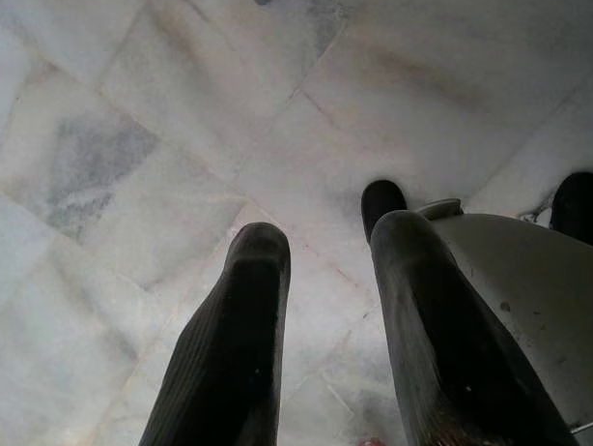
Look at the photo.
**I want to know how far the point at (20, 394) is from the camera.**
I'd say 76.4 cm.

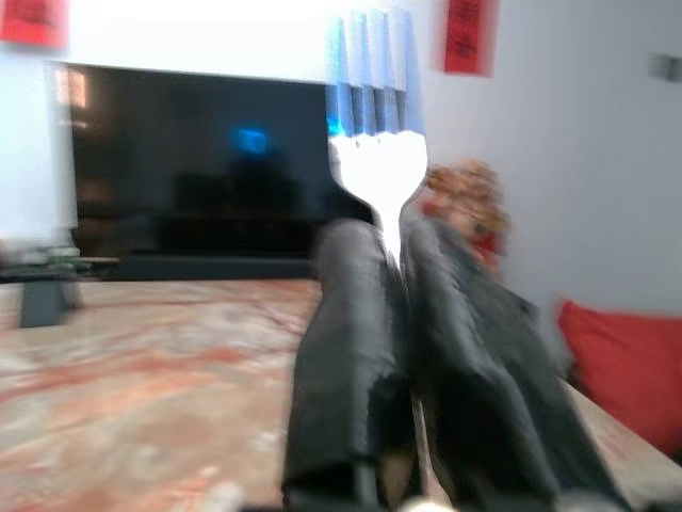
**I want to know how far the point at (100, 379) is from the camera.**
I'd say 47.4 cm.

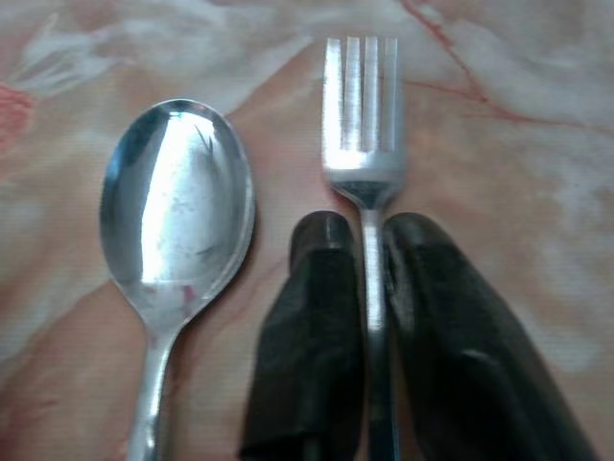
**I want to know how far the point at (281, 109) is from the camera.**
I'd say 12.7 cm.

